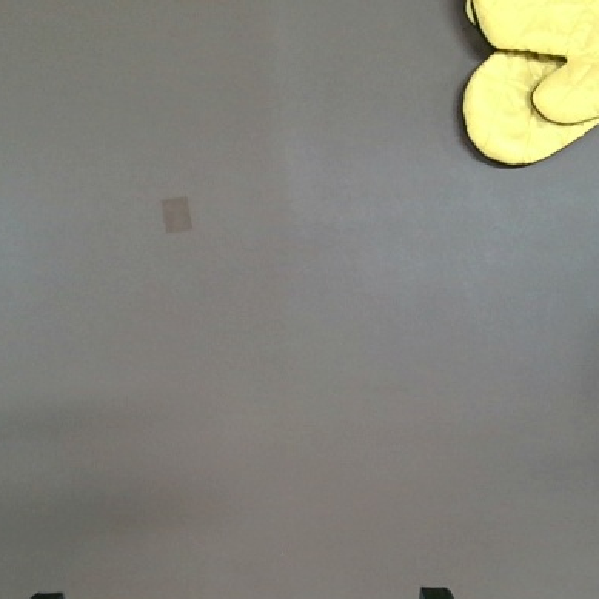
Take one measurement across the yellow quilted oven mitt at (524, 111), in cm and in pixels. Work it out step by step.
True size ≈ 10.1 cm
Opposite edges: (487, 59), (554, 153)
Size in pixels = √((554 − 487)² + (153 − 59)²) = 115 px
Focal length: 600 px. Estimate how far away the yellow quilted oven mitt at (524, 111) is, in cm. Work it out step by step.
Depth = focal length × true size / size in pixels = 600 × 10.1 / 115 = 52.7 cm
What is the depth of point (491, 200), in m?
0.544
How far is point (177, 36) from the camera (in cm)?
51.6
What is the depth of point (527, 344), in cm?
56.2
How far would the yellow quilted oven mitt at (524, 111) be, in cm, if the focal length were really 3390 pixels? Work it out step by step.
Depth = focal length × true size / size in pixels = 3390 × 10.1 / 115 = 297.7 cm
